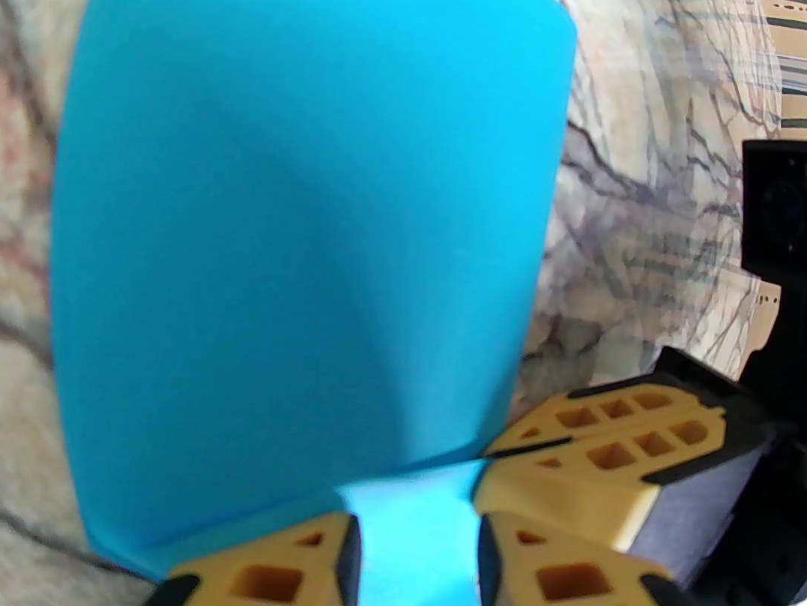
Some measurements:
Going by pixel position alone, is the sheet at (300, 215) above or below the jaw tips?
above

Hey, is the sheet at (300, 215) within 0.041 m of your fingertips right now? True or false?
false

